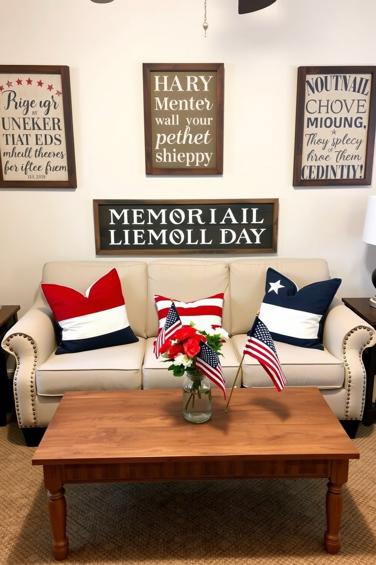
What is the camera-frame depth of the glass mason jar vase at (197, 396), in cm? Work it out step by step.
Edges: (197, 371), (197, 423)
Real size parallel to the image plane: about 21.9 cm
Apparent size = 423 - 371 = 52 px
Focal length: about 470 px
Depth = focal length * real size / apparent size = 470 * 21.9 / 52 = 197.9 cm
